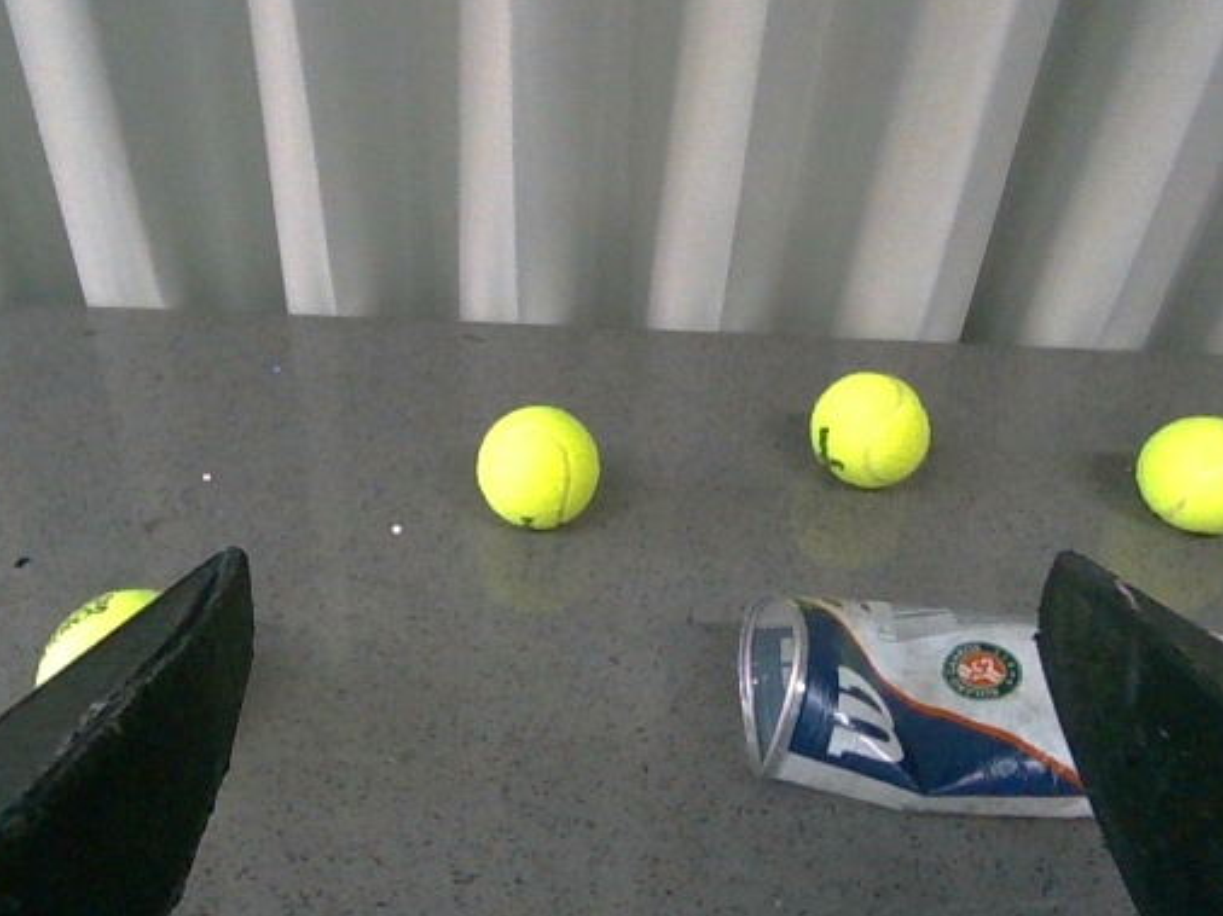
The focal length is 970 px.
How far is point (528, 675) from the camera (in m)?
0.449
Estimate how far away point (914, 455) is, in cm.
56.4
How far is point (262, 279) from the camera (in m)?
0.758
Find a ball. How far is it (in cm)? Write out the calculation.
Location: (1209, 477)
Opposite edges: (1207, 416), (1207, 532)
Size in pixels = 532 - 416 = 116 px
Actual size ≈ 6.6 cm
Distance from the camera = focal length * actual size / size in pixels = 970 * 6.6 / 116 = 55.2 cm
